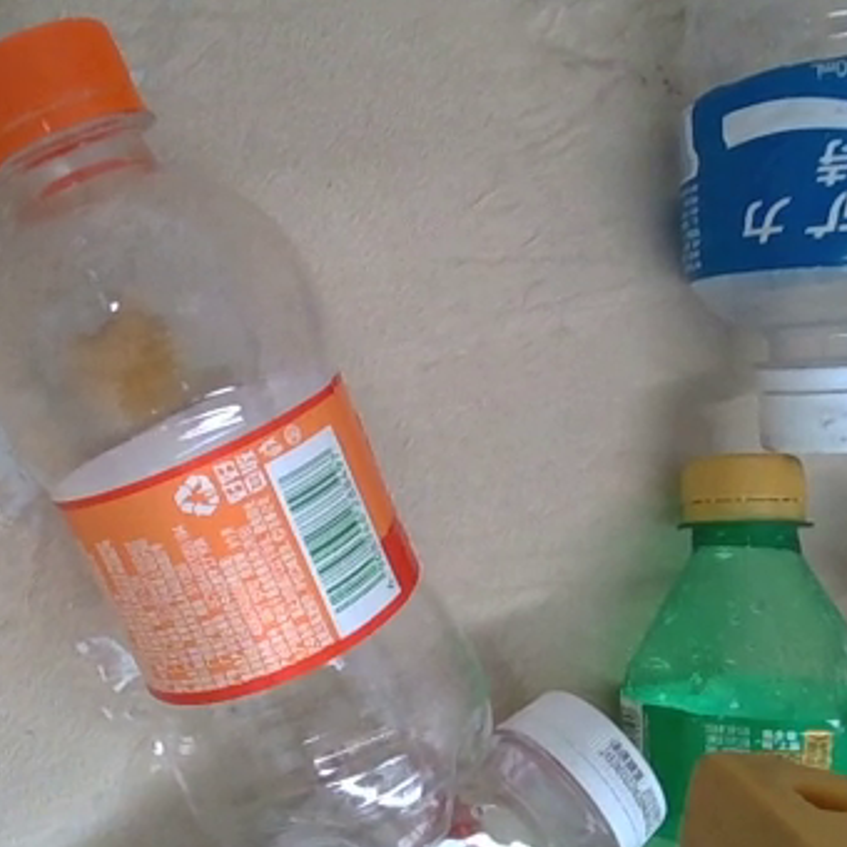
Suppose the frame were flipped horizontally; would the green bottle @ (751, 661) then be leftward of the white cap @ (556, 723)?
yes
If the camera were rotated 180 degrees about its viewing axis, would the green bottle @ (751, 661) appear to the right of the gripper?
no
